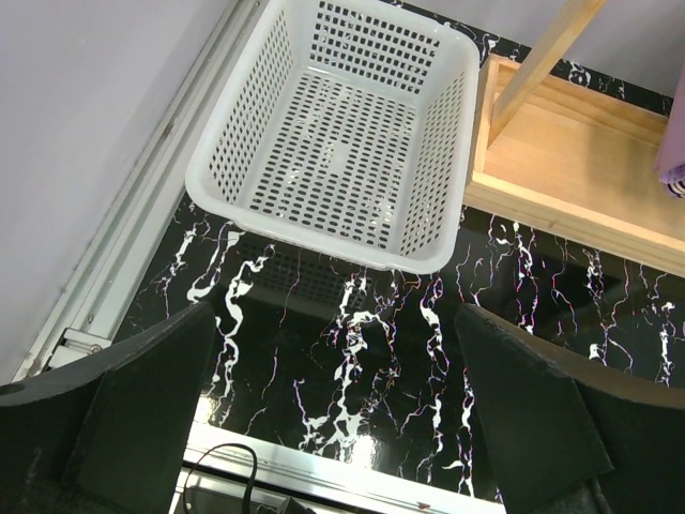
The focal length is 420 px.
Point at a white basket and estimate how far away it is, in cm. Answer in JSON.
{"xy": [334, 147], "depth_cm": 55.0}
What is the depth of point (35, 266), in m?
0.407
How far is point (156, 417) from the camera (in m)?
0.105
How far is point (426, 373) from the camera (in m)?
0.462
